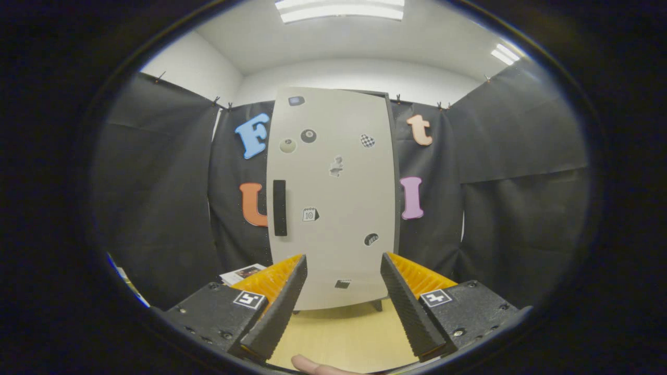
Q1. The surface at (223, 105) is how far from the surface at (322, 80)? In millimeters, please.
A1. approx. 915 mm

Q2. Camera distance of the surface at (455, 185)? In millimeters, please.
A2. approx. 960 mm

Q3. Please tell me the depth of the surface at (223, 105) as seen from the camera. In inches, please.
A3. approx. 39.9 in

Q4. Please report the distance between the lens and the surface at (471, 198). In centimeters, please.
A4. approx. 86.7 cm

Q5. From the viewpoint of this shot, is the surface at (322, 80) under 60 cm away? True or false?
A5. false

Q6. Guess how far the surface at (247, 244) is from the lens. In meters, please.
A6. approx. 0.917 m

